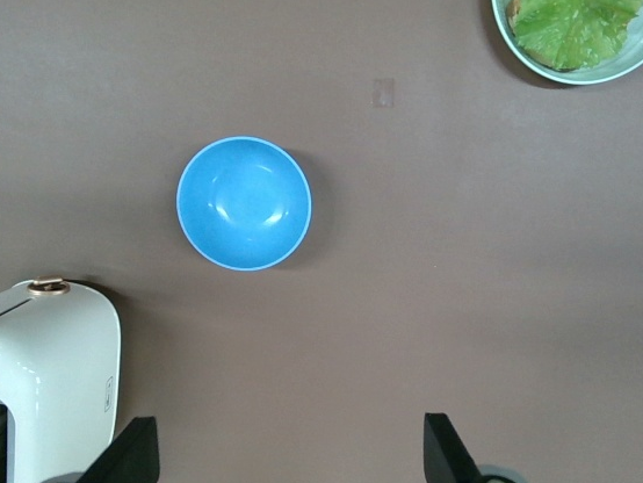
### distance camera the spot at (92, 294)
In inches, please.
That's 19.7 in.

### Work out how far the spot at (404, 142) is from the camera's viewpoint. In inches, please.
It's about 19.5 in away.

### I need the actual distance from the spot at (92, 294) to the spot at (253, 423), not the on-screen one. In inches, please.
~9.8 in

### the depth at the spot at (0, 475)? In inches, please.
Maybe 16.1 in.

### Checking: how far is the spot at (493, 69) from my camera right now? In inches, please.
Approximately 18.9 in.

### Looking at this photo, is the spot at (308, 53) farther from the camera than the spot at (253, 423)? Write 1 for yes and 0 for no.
0

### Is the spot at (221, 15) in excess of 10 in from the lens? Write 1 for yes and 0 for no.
1

